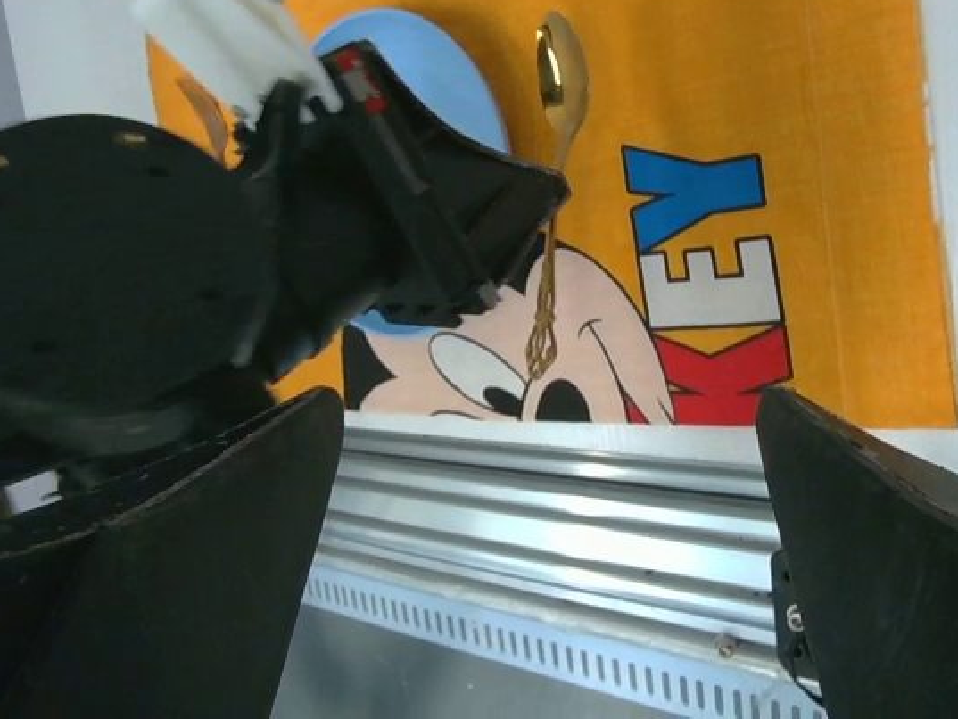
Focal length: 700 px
Query: Distance from the jaw tips to the gold spoon near (562, 75) along the approach axis (centimeters)? Digits only.
Result: 19.4
Query: What is the forward (approach-axis) distance from the jaw tips to the blue plate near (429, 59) (centimeters)? Digits only.
Result: 29.1
Query: Check whether the end effector's approach axis comes within 3cm of the gold spoon near (562, 75). Return a boolean.
Result: false
